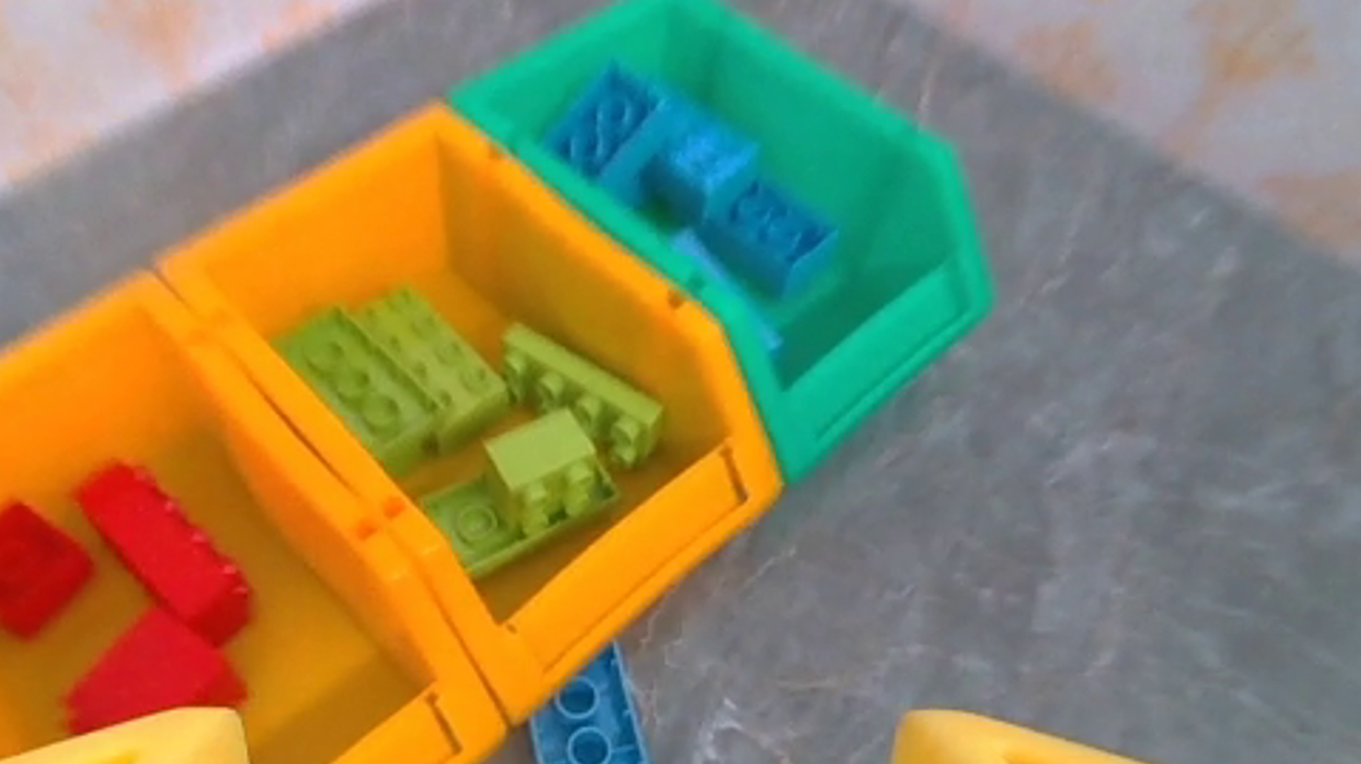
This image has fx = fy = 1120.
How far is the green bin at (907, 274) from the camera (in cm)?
43.2
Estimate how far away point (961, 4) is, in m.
0.62
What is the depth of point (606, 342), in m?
0.40
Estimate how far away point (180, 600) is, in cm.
34.1
